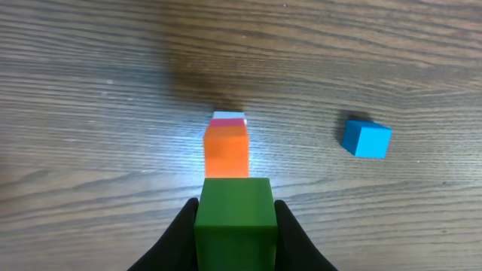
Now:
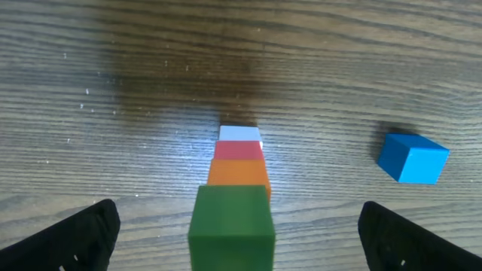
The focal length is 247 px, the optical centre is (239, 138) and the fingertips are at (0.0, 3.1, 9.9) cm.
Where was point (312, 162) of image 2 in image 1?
[289, 143]
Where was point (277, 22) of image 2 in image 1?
[258, 31]
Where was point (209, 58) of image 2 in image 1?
[206, 57]
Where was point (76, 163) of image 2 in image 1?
[95, 142]
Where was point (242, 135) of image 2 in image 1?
[231, 120]
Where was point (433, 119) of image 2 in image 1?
[382, 108]
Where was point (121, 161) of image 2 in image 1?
[133, 140]
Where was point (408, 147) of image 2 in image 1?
[361, 127]
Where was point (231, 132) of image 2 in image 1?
[222, 117]
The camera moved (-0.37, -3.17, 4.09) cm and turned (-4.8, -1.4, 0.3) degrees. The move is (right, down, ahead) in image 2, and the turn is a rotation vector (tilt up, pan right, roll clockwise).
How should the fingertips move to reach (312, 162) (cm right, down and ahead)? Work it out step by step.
In image 1: (289, 143)
Lens distortion: small
Corrected for the turn = (289, 143) rotated by (4.8, 1.4, -0.3) degrees = (295, 122)
Disparity in y = 122 - 162 = -40 px
Pixels from centre = 122 - 138 = -16 px
Depth = (focal length * move down - pixels from centre * move ahead) / disparity = (247 * (-3.17) - (-16) * 4.09) / (-40) = (-782.99 - (-65.44)) / (-40) = -717.55 / (-40) = 17.9 cm
Right of the camera = (x - centre x) * depth / focal length = (312 - 239) * 17.9 / 247 = 5.3 cm
Down from the camera = (y - centre y) * depth / focal length = (162 - 138) * 17.9 / 247 = 1.7 cm
Offset = (right, down, depth) - fingertips = (5.3, 1.7, 17.9) - (0.0, 3.1, 9.9) = (5.3, -1.4, 8.0) cm
Is that point where the fingertips would close? no
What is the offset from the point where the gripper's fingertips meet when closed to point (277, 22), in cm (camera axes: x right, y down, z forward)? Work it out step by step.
In image 1: (258, 31)
Lens distortion: small
Corrected for the turn = (258, 31) rotated by (4.8, 1.4, -0.3) degrees = (264, 5)
Disparity in y = 5 - 22 = -17 px
Pixels from centre = 5 - 138 = -133 px
Depth = (focal length * move down - pixels from centre * move ahead) / disparity = (247 * (-3.17) - (-133) * 4.09) / (-17) = (-782.99 - (-543.97)) / (-17) = -239.02 / (-17) = 14.1 cm
Right of the camera = (x - centre x) * depth / focal length = (277 - 239) * 14.1 / 247 = 2.2 cm
Down from the camera = (y - centre y) * depth / focal length = (22 - 138) * 14.1 / 247 = -6.6 cm
Offset = (right, down, depth) - fingertips = (2.2, -6.6, 14.1) - (0.0, 3.1, 9.9) = (2.2, -9.7, 4.2) cm
Is that point where the fingertips would close? no
